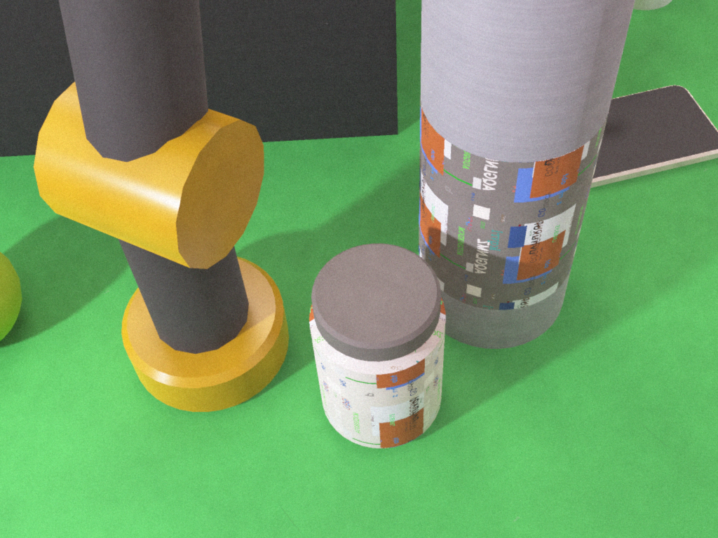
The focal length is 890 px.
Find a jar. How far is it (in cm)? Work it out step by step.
Pixel: (378, 344)
Endpoints: (313, 345), (443, 345)
Size in pixels = 443 - 313 = 130 px
Physical size ≈ 6.2 cm
Depth = focal length × physical size / size in pixels = 890 × 6.2 / 130 = 42.4 cm
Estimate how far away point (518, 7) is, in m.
0.329
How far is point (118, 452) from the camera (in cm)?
48.5
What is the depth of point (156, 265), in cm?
41.8
